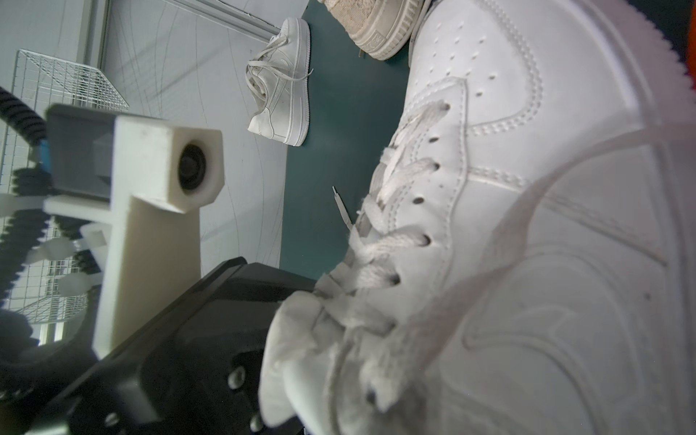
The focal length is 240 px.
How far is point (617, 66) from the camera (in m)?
0.075
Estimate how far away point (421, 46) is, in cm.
13.3
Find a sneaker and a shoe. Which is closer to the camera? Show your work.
Sneaker: at (378, 23), depth ~ 23.2 cm
Shoe: at (279, 68), depth ~ 46.3 cm
Comparison: 23.2 < 46.3
Closer: sneaker
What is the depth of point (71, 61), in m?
0.438
